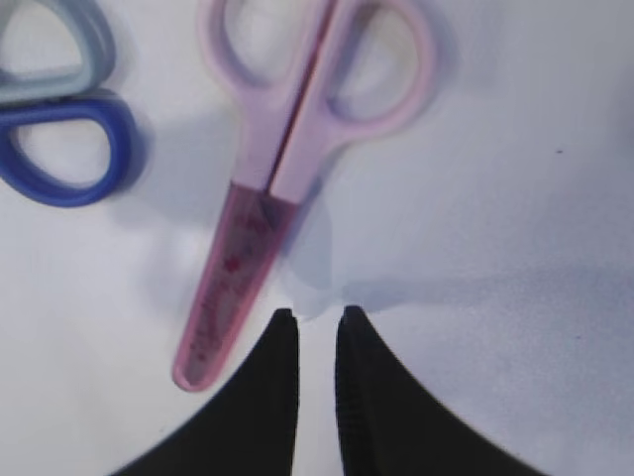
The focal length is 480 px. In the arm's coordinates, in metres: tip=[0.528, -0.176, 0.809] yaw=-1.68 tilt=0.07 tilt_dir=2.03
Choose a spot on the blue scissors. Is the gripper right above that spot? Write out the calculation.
Blue scissors: pixel (32, 101)
Spot straight below the gripper: (316, 290)
Offset right in the image ≈ -0.066 m
Offset up in the image ≈ 0.051 m
Image right, in the arm's axes = (cos(yaw), sin(yaw)) = (cos(-1.68), sin(-1.68)) = (-0.109, -0.994)
Image up, in the arm's axes = (-sin(yaw), cos(yaw)) = (0.994, -0.109)
Move = offset right · image right + offset up · image up = -0.066 · (-0.109, -0.994) + 0.051 · (0.994, -0.109) = (0.058, 0.060) m
New position = tip + move = (0.528, -0.176) + (0.058, 0.060) = (0.586, -0.116) m
Distance to move = √(0.058² + 0.060²) = 0.083 m
Lined up (within 0.02 m)? 0.083 ≥ 0.02, so no
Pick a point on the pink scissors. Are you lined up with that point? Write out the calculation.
Pink scissors: pixel (293, 128)
Spot straight below the gripper: (316, 290)
Offset right in the image ≈ -0.006 m
Offset up in the image ≈ 0.045 m
Image right, in the arm's axes = (cos(yaw), sin(yaw)) = (cos(-1.68), sin(-1.68)) = (-0.109, -0.994)
Image up, in the arm's axes = (-sin(yaw), cos(yaw)) = (0.994, -0.109)
Move = offset right · image right + offset up · image up = -0.006 · (-0.109, -0.994) + 0.045 · (0.994, -0.109) = (0.045, 0.001) m
New position = tip + move = (0.528, -0.176) + (0.045, 0.001) = (0.573, -0.175) m
Distance to move = √(0.045² + 0.001²) = 0.045 m
Lined up (within 0.02 m)? 0.045 ≥ 0.02, so no
